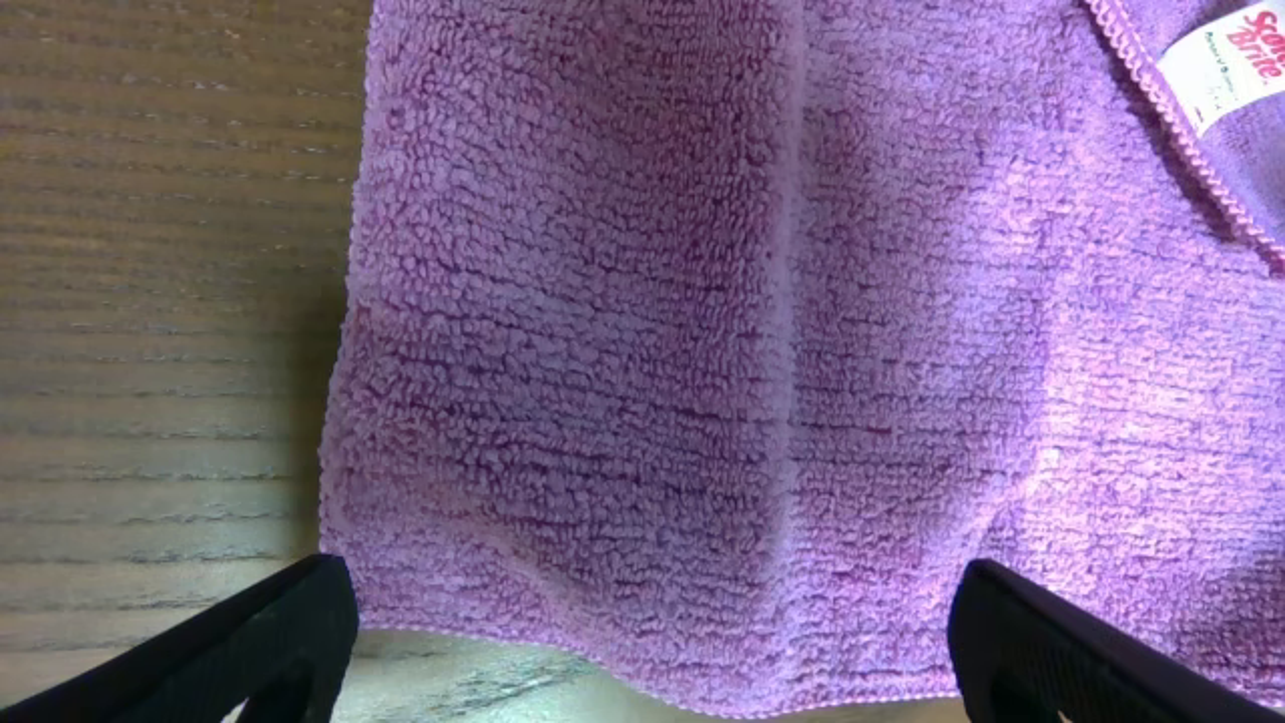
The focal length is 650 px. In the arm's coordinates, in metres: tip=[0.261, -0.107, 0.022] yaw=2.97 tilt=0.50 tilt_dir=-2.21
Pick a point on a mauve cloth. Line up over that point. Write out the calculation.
Mauve cloth: pixel (814, 328)
Spot straight below the gripper: (619, 558)
Offset right in the image ~ 0.044 m
Offset up in the image ~ 0.041 m
Image right, in the arm's axes = (cos(yaw), sin(yaw)) = (cos(2.97), sin(2.97)) = (-0.985, 0.171)
Image up, in the arm's axes = (-sin(yaw), cos(yaw)) = (-0.171, -0.985)
Move = offset right * image right + offset up * image up = 0.044 * (-0.985, 0.171) + 0.041 * (-0.171, -0.985) = (-0.050, -0.033) m
New position = tip + move = (0.261, -0.107) + (-0.050, -0.033) = (0.211, -0.140) m
Distance to move = sqrt((-0.050)**2 + (-0.033)**2) = 0.060 m
Already lined up (within 0.02 m)? 0.060 >= 0.02, so no
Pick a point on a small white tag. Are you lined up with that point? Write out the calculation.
Small white tag: pixel (1219, 67)
Spot straight below the gripper: (619, 558)
Offset right in the image ~ 0.146 m
Offset up in the image ~ 0.105 m
Image right, in the arm's axes = (cos(yaw), sin(yaw)) = (cos(2.97), sin(2.97)) = (-0.985, 0.171)
Image up, in the arm's axes = (-sin(yaw), cos(yaw)) = (-0.171, -0.985)
Move = offset right * image right + offset up * image up = 0.146 * (-0.985, 0.171) + 0.105 * (-0.171, -0.985) = (-0.162, -0.078) m
New position = tip + move = (0.261, -0.107) + (-0.162, -0.078) = (0.099, -0.185) m
Distance to move = sqrt((-0.162)**2 + (-0.078)**2) = 0.180 m
Lined up (within 0.02 m)? 0.180 >= 0.02, so no
